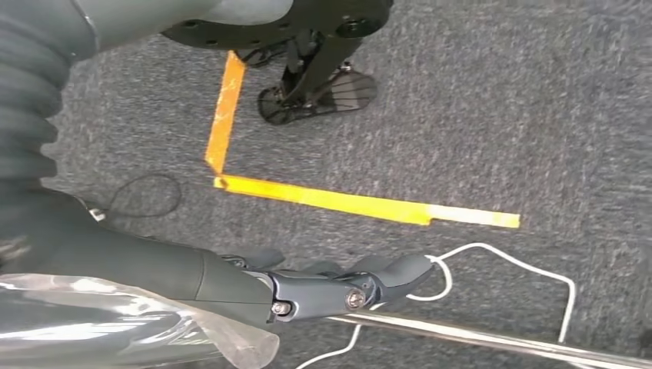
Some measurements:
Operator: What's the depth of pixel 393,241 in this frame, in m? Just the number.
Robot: 0.426
